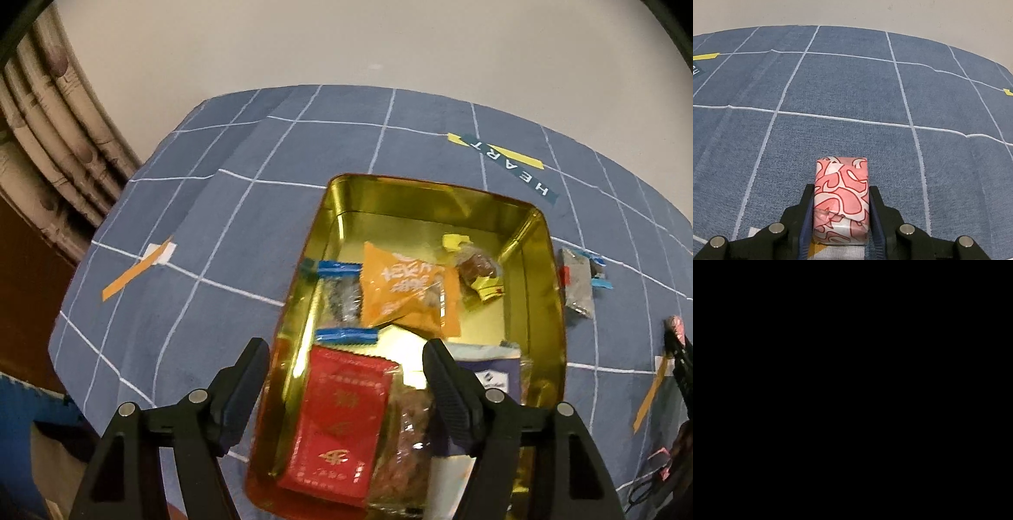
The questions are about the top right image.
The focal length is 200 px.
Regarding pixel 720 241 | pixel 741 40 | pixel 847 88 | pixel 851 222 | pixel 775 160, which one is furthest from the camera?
pixel 741 40

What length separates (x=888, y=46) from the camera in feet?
0.969

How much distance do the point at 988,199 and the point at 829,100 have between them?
171 mm

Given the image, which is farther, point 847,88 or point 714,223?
point 847,88

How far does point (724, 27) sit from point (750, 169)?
1.265ft

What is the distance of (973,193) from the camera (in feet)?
0.438

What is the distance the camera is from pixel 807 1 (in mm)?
305

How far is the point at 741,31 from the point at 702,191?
0.346 meters

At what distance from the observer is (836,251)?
100 mm

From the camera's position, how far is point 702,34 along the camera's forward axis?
1.079 feet

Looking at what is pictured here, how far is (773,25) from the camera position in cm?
33.5

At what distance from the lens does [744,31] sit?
31.9 centimetres

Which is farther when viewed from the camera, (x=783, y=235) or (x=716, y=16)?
(x=716, y=16)

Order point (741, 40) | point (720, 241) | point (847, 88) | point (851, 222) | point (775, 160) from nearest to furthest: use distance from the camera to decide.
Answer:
point (720, 241) < point (851, 222) < point (775, 160) < point (847, 88) < point (741, 40)

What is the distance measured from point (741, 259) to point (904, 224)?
0.231 ft

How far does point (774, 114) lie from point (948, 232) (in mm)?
172

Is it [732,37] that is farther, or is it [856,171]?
[732,37]

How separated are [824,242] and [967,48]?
423 millimetres

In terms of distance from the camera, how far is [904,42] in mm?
314

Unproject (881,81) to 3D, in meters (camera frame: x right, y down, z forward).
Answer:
(0.033, -0.056, 0.222)

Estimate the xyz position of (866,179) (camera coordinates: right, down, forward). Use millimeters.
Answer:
(7, 28, 109)

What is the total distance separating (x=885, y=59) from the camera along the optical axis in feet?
0.864

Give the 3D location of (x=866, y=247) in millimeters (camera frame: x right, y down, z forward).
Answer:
(9, 70, 104)
